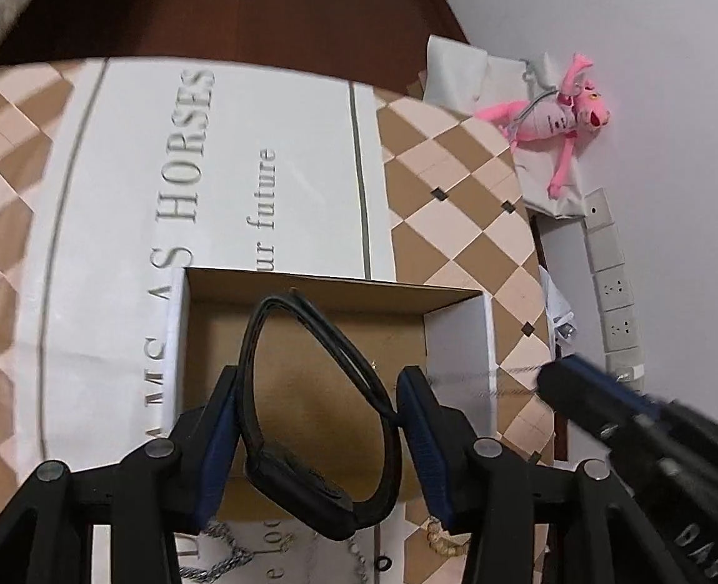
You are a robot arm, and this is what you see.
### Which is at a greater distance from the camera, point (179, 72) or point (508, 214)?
point (508, 214)

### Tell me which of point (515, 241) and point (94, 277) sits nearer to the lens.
point (94, 277)

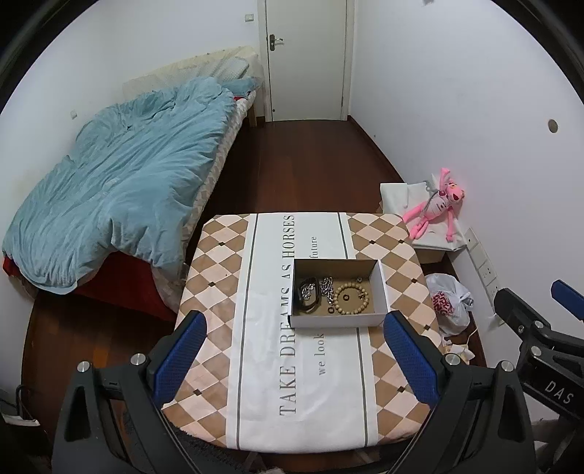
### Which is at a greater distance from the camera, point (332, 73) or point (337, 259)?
point (332, 73)

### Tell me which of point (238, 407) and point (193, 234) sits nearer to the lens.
point (238, 407)

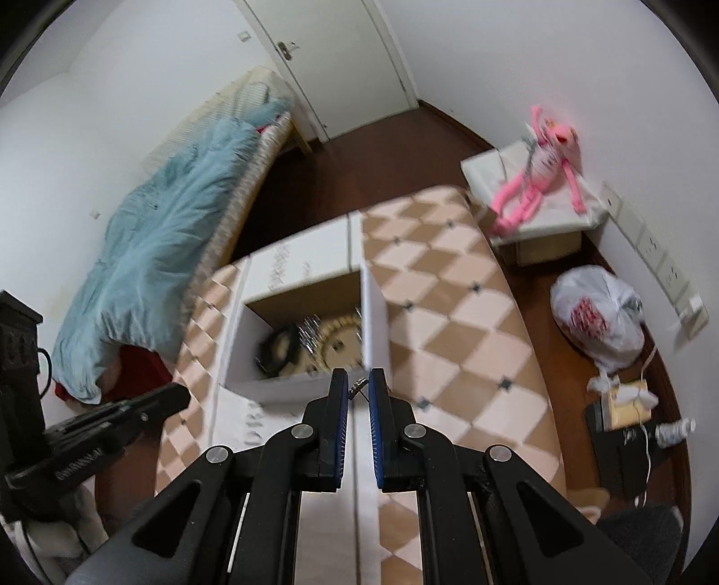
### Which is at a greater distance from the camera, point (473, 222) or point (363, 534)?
point (473, 222)

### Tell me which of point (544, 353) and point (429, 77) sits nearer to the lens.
point (544, 353)

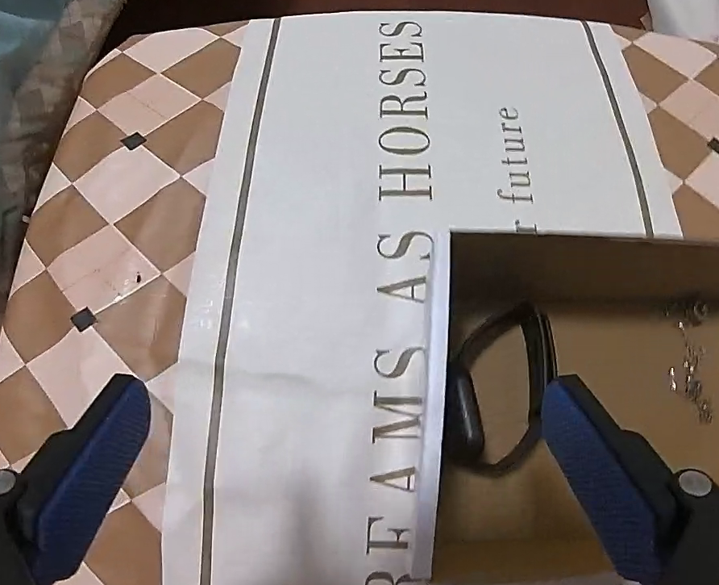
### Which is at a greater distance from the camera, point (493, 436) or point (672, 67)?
point (672, 67)

